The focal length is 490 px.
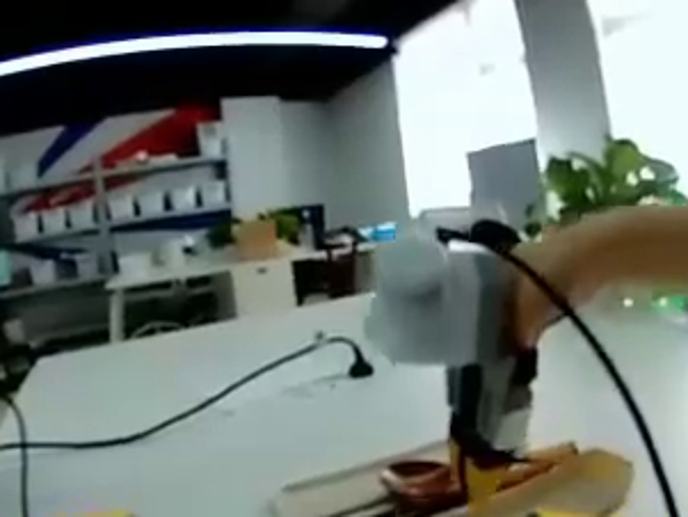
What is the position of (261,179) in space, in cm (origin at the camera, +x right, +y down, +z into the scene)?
(-88.8, -86.6, 511.7)

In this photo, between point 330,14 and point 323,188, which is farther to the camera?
point 323,188

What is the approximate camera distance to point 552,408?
1.546 feet

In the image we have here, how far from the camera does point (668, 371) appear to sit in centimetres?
50.3

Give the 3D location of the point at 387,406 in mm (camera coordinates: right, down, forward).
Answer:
(52, 172, 542)

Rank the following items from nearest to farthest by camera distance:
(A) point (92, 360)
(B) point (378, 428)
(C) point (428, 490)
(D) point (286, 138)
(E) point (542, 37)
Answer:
(C) point (428, 490)
(B) point (378, 428)
(A) point (92, 360)
(E) point (542, 37)
(D) point (286, 138)

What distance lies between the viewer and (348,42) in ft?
12.673

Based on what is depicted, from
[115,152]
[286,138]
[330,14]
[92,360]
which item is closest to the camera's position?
[92,360]

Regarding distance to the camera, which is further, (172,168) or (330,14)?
(172,168)

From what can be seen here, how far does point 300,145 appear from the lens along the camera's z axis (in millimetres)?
5323

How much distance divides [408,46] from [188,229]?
283.1 centimetres

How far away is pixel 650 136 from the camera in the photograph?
220.1 centimetres

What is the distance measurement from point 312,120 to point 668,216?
17.795ft

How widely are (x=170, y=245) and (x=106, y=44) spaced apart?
5.624ft

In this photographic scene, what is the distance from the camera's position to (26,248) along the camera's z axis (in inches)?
164.09

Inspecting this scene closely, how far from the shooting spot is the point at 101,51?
3134 mm

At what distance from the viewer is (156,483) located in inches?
15.43

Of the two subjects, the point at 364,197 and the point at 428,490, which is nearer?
the point at 428,490

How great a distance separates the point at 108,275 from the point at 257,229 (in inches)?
91.25

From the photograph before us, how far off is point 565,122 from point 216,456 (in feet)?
9.540

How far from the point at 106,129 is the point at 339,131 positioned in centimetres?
261.9

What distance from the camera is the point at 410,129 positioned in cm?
430.5

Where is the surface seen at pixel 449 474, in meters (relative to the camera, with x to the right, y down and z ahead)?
(0.083, 0.167, 0.341)
